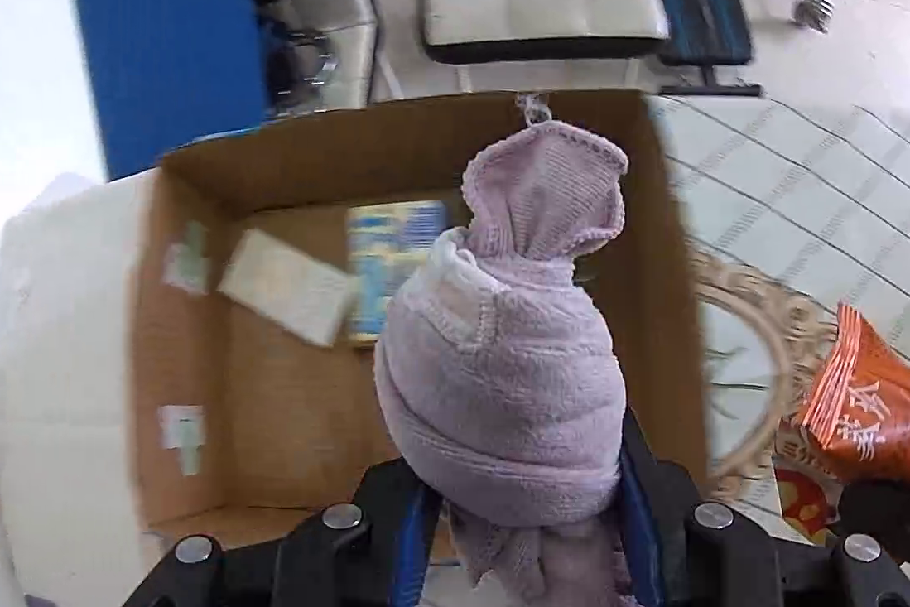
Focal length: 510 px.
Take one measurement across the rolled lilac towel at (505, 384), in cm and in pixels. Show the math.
True size ≈ 4.4 cm
Endpoints: (377, 393), (622, 377)
Apparent size = √((622 − 377)² + (393 − 377)²) = 246 px
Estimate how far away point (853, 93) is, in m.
1.212
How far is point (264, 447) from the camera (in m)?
0.324
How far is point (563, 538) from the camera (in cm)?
8.6
